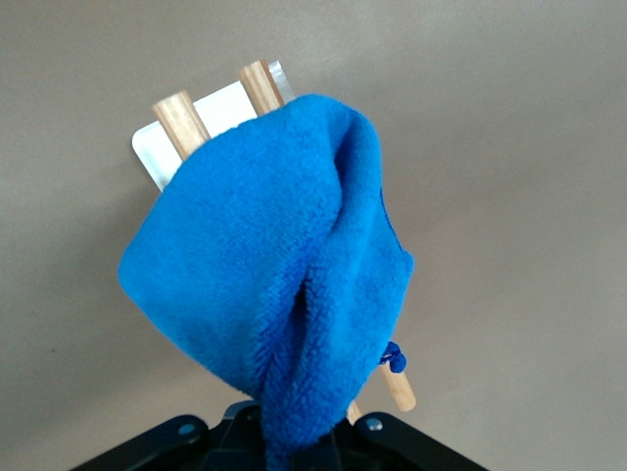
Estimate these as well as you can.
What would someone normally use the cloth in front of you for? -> Wiping, cleaning or drying things.
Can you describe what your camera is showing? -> My gripper is at a fuzzy blue cloth that is draped over a white, flat-looking object and some wooden pieces, above a plain greyish-brown surface.
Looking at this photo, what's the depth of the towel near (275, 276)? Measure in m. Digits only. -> 0.11
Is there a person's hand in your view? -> No, there isn't.
